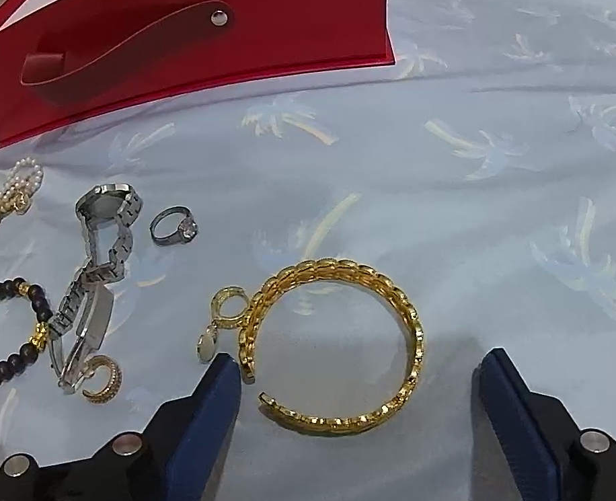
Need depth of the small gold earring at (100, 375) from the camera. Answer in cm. 13.4 cm, roughly.
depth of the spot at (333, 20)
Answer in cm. It's roughly 21.2 cm from the lens.
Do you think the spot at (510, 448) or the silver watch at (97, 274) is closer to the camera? That's the spot at (510, 448).
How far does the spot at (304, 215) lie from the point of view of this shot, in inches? I'd estimate 6.5 in.
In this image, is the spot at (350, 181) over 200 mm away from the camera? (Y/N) N
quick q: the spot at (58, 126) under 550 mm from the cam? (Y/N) Y
